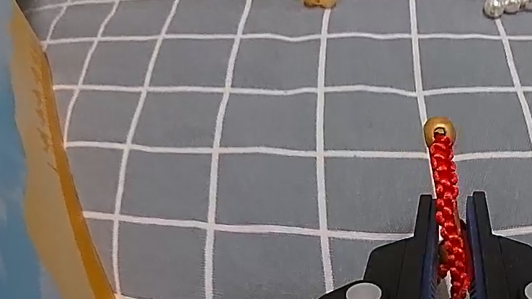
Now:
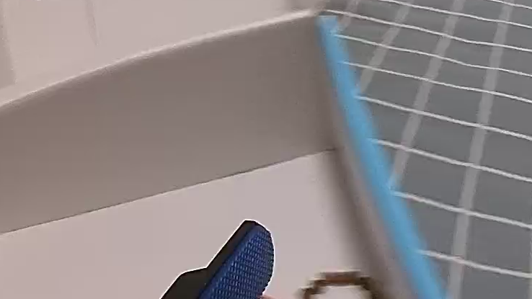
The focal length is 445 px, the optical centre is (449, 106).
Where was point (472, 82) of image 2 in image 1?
out of view
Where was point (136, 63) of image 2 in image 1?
out of view
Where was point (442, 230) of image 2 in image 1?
[120, 115]
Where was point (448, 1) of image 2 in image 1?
out of view
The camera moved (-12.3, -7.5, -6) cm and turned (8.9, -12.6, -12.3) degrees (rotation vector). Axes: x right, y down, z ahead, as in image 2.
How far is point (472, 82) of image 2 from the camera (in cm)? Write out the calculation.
Match in image 1: out of view, so can't triangulate
Depth ≈ 37.3 cm
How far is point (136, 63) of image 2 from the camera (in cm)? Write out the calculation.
Match in image 1: out of view, so can't triangulate
Depth ≈ 18.5 cm
